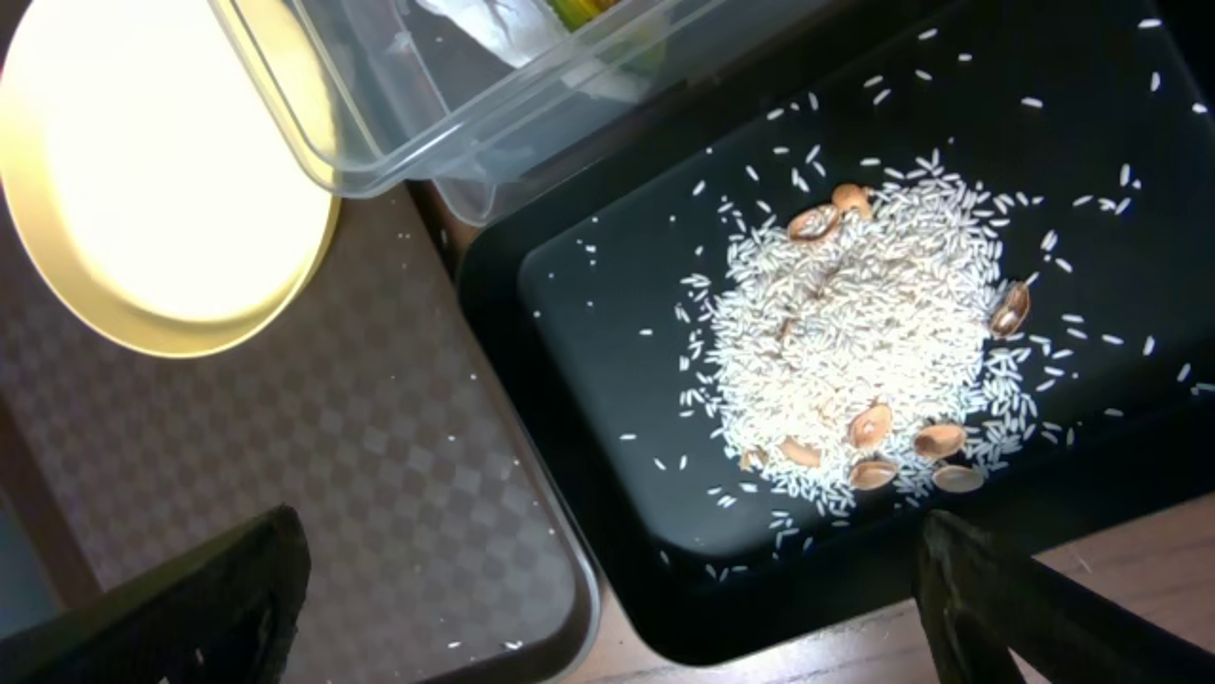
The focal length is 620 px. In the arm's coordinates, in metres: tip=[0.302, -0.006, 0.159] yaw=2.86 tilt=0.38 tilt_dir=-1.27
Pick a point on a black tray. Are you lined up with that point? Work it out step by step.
Black tray: at (593, 380)
Going straight down, the gripper lands at: (689, 379)
Offset right in the picture ≈ -0.042 m
Offset up in the picture ≈ -0.002 m
Picture right, in the arm's axes = (cos(yaw), sin(yaw)) = (cos(2.86), sin(2.86)) = (-0.961, 0.278)
Picture up, in the arm's axes = (-sin(yaw), cos(yaw)) = (-0.278, -0.961)
Move = offset right × picture right + offset up × picture up = -0.042 × (-0.961, 0.278) + (-0.002) × (-0.278, -0.961) = (0.041, -0.010) m
Goal = tip + move = (0.302, -0.006) + (0.041, -0.010) = (0.343, -0.016) m
Length of the move = √(0.041² + (-0.010)²) = 0.042 m
Lined up (within 0.02 m)? 0.042 ≥ 0.02, so no
